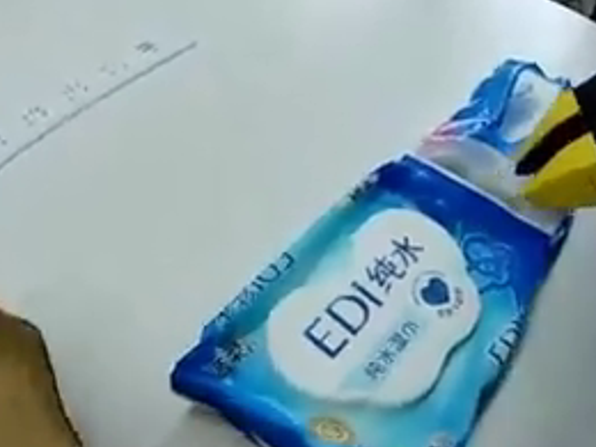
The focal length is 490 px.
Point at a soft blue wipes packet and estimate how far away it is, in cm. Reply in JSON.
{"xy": [361, 356], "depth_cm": 19.9}
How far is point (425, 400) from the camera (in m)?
0.193
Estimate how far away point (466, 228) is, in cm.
23.8
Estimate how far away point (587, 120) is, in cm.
17.7
